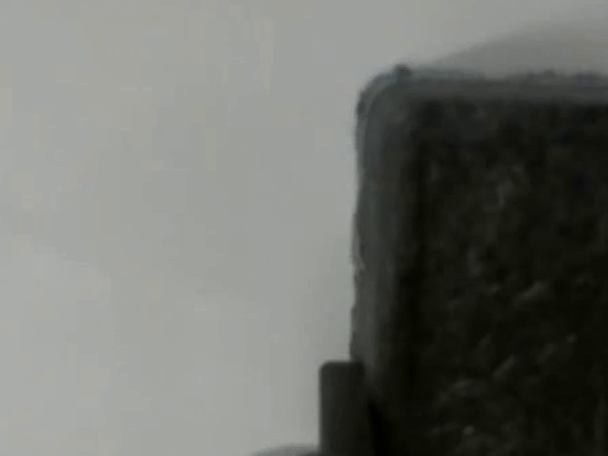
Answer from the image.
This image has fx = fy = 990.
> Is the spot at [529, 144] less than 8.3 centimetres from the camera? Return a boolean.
false
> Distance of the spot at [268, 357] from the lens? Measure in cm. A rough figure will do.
Estimated at 19 centimetres.
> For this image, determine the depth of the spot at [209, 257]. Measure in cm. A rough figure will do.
Close to 19 centimetres.
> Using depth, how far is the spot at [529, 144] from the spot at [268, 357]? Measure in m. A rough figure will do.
Looks like 0.08 metres.
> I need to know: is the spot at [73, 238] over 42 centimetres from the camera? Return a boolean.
false
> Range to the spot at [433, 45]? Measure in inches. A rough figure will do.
Estimated at 7 inches.
